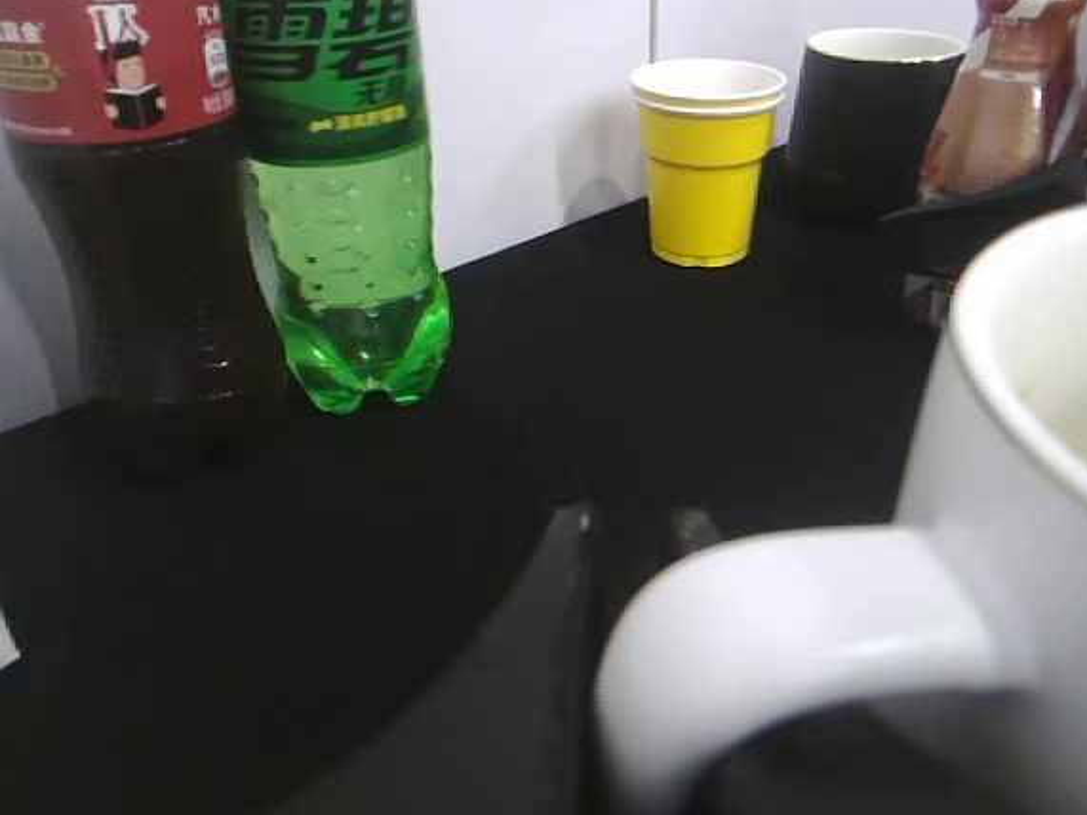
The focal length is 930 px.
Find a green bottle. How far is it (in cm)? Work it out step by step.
Position in the image: (326, 149)
Opposite edges: (247, 161), (429, 141)
Span in pixels = sqrt((429 - 247)**2 + (161 - 141)**2) = 183 px
Real span ~ 5.6 cm
Distance = focal length * real span / span in pixels = 930 * 5.6 / 183 = 28.5 cm
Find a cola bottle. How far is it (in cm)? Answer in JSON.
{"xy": [118, 166], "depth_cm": 25.3}
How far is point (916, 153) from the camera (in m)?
0.466
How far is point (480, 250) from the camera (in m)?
0.452
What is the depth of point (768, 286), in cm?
42.3
